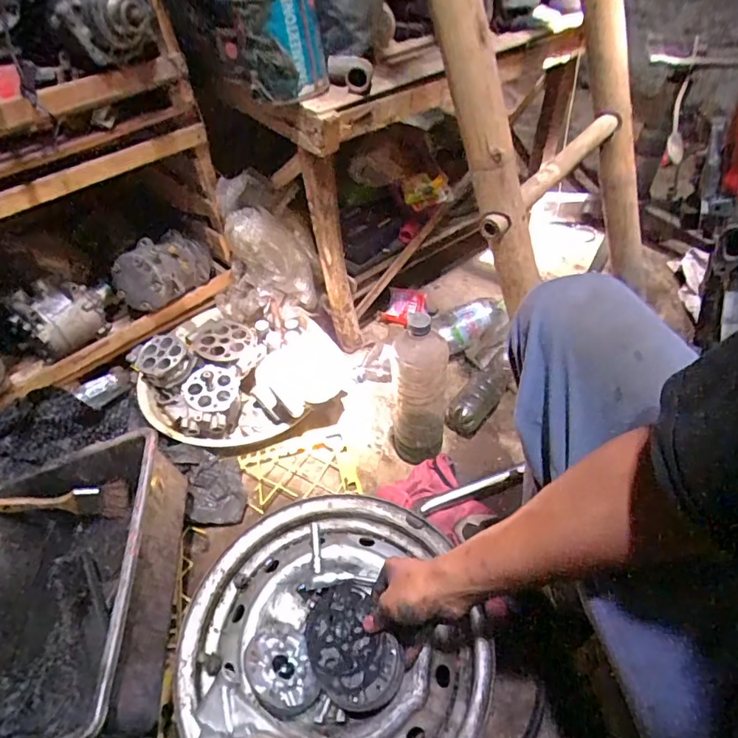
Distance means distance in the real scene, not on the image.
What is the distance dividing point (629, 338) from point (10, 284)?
96.6 cm

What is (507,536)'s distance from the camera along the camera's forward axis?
441 millimetres

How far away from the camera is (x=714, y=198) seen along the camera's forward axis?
0.662m

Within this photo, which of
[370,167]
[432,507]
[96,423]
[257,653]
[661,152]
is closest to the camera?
[257,653]

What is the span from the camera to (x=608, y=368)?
1.412 ft

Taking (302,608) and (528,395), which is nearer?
(528,395)

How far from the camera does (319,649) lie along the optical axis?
21.79 inches

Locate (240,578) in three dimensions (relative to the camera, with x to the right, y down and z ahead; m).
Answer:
(-0.167, 0.272, 0.660)

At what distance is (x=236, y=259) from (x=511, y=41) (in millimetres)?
626

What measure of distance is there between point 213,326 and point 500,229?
1.863 ft

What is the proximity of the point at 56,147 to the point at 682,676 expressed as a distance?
2.953ft

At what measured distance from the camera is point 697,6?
6.496 feet

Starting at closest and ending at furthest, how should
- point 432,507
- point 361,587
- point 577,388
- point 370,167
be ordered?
1. point 577,388
2. point 361,587
3. point 432,507
4. point 370,167

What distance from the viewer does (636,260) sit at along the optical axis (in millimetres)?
1144

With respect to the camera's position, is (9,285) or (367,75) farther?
(9,285)

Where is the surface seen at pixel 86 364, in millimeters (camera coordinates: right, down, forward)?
(-526, -9, 944)

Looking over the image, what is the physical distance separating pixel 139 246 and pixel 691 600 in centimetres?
94.4

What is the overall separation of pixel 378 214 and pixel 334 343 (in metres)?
0.274

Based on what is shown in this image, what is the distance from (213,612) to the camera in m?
0.620

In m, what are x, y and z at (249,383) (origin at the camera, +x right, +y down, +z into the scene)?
(-0.221, 0.027, 0.935)

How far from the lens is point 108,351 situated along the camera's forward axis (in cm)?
96.0

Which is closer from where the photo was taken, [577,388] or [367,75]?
[577,388]

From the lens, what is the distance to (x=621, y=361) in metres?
0.428
